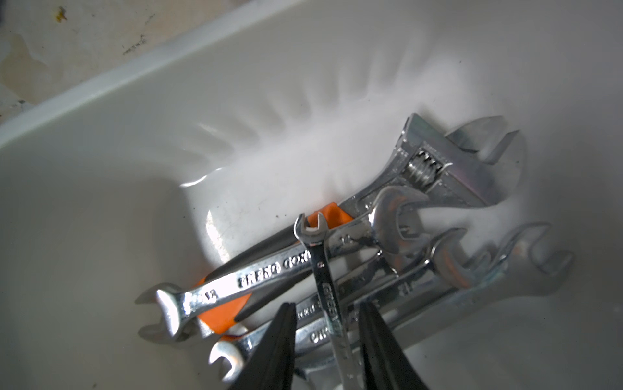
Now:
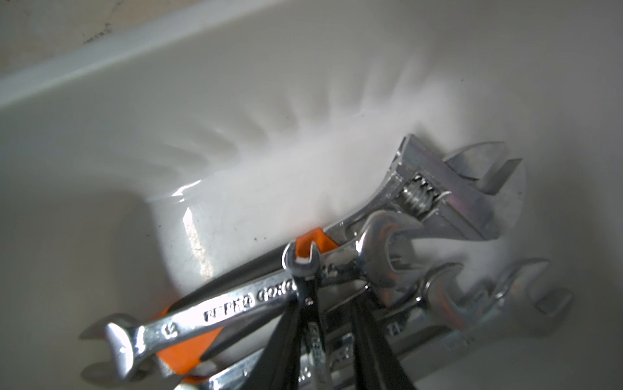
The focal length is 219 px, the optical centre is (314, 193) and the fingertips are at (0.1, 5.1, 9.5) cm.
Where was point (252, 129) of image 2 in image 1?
[269, 118]
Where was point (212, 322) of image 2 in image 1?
[245, 287]
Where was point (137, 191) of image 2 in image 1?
[172, 178]
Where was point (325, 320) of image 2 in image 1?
[341, 284]
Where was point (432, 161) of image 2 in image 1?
[434, 136]
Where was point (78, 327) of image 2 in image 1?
[132, 292]
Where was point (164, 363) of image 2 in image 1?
[204, 325]
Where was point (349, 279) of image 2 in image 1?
[363, 247]
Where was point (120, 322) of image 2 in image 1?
[167, 289]
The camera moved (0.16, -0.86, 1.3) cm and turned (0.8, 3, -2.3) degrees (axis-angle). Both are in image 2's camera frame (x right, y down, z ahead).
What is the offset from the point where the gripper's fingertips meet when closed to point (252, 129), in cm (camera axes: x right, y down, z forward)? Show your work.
Match in image 1: (269, 118)
Lens distortion: small, but non-square pixels can throw off triangulation
Estimated depth ≈ 9.6 cm
Right of the camera ≈ -2.7 cm
Down from the camera ≈ -2.6 cm
Offset = (right, down, depth) − fingertips = (-2.7, -2.6, 9.6) − (0.1, 5.1, 9.5) = (-2.8, -7.7, 0.1) cm
Between the fingers? no
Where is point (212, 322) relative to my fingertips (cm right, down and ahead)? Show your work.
Match in image 1: (245, 287)
Lens distortion: small
Without the rotation = (245, 287) rotated by (-0.8, -3, 2.3) degrees = (228, 289)
Shift in y = 289 − 322 = -33 px
Pixels from centre = 289 − 193 = 96 px
Depth = (focal length × move down − pixels from centre × move ahead) / shift = (219 × (-0.86) − 96 × 1.3) / (-33) = (-188.34 − 124.8) / (-33) = -313.14 / (-33) = 9.5 cm
Right of the camera ≈ -4.4 cm
Down from the camera ≈ 5.2 cm
Offset = (right, down, depth) − fingertips = (-4.4, 5.2, 9.5) − (0.1, 5.1, 9.5) = (-4.5, 0.1, 0.0) cm
Between the fingers? maybe
